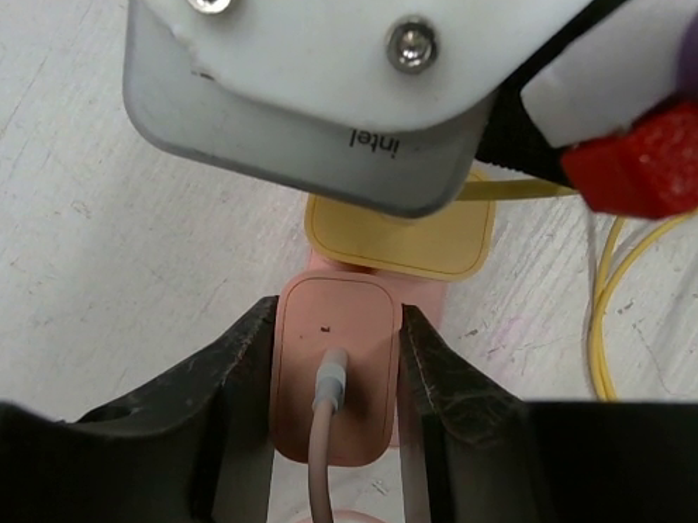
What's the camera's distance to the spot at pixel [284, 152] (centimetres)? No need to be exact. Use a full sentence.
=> The distance between the lens and the spot at pixel [284, 152] is 6 cm.
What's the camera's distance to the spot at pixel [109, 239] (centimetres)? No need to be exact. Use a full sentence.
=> The distance between the lens and the spot at pixel [109, 239] is 21 cm.
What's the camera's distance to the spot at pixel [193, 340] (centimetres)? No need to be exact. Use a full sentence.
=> The distance between the lens and the spot at pixel [193, 340] is 21 cm.
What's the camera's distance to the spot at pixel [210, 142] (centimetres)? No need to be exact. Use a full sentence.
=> The distance between the lens and the spot at pixel [210, 142] is 6 cm.
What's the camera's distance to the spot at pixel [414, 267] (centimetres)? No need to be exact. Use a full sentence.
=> The distance between the lens and the spot at pixel [414, 267] is 13 cm.
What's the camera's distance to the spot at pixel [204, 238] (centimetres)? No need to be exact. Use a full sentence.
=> The distance between the lens and the spot at pixel [204, 238] is 21 cm.
